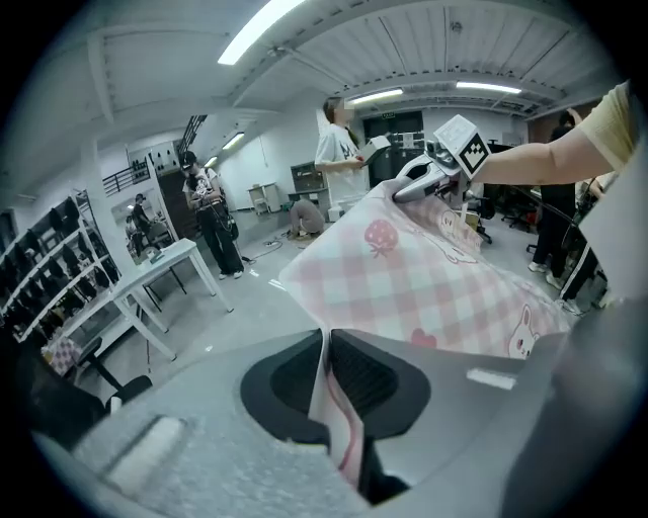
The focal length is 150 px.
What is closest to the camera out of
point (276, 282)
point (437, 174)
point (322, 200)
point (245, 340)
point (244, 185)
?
point (437, 174)

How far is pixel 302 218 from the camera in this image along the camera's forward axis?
93.59 inches

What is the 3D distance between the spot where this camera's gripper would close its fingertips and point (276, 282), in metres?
1.637

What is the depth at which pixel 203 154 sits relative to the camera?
3.656 m

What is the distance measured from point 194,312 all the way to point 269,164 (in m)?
3.731

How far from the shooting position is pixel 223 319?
1237 mm

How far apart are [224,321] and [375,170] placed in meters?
5.836

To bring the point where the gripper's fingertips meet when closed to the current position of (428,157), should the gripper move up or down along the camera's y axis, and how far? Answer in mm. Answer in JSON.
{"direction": "up", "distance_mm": 253}

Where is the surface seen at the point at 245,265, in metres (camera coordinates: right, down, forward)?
(-1.172, 0.117, 2.076)

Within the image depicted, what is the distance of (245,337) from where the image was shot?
1.056m

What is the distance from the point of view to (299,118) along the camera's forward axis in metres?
2.541

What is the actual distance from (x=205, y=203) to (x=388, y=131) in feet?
18.207

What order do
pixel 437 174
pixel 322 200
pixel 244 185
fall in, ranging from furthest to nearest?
pixel 244 185 > pixel 322 200 > pixel 437 174

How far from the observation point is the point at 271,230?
3186 mm

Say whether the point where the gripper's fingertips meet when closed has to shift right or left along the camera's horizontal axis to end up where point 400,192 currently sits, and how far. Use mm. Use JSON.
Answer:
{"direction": "right", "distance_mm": 126}

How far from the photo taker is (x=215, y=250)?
5.551 feet

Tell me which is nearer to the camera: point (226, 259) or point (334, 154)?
point (334, 154)

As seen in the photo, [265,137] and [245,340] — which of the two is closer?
[245,340]

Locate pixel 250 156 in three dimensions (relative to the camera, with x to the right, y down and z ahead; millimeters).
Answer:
(-2172, -2936, 3674)

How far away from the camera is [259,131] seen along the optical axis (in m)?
3.116

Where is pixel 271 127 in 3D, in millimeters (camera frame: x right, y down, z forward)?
(-1306, -3148, 2922)

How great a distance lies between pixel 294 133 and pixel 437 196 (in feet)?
12.275

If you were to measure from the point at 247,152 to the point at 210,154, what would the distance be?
172.3 centimetres

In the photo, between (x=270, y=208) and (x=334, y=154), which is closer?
(x=334, y=154)

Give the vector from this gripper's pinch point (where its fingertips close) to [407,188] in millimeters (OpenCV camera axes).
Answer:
(138, -177, 130)

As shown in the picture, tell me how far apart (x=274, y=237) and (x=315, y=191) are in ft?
4.130

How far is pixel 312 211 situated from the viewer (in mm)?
2363
